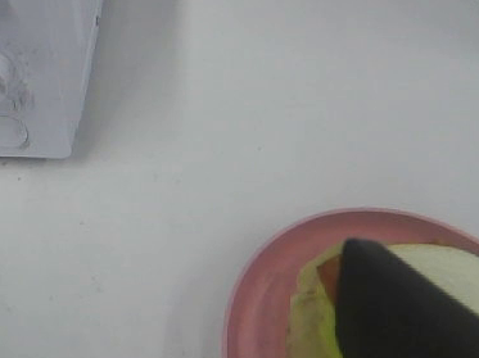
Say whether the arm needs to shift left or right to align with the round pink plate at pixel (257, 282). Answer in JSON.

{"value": "right"}

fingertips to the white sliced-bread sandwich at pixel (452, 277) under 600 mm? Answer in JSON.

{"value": true}

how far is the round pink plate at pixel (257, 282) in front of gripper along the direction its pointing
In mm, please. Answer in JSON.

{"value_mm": 250}

